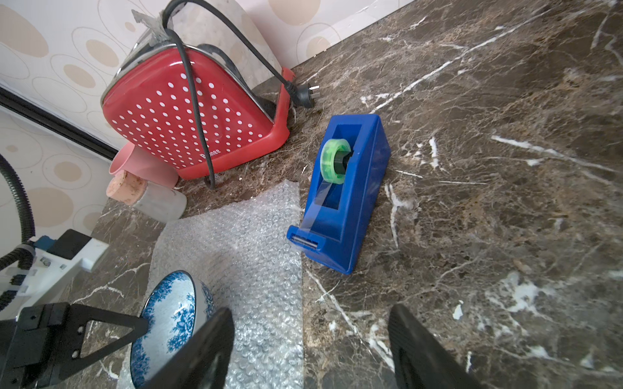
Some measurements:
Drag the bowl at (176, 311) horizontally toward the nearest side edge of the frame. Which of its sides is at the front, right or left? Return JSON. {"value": "left"}
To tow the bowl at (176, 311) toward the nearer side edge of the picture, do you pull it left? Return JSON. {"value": "yes"}
